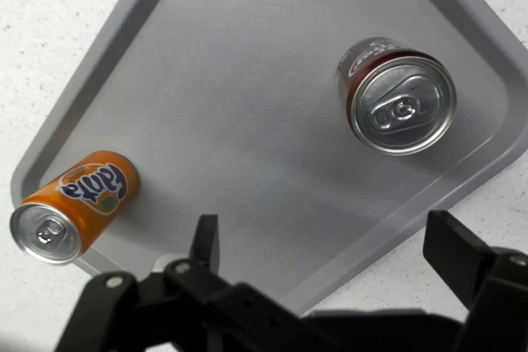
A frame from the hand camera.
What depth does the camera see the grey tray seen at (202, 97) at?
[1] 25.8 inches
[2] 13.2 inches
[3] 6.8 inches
2
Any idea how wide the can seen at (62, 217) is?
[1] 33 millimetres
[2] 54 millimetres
2
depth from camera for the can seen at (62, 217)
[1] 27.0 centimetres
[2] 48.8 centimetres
1
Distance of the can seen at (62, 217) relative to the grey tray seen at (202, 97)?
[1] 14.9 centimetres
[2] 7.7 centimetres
1
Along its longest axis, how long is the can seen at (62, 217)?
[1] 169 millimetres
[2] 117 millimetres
2
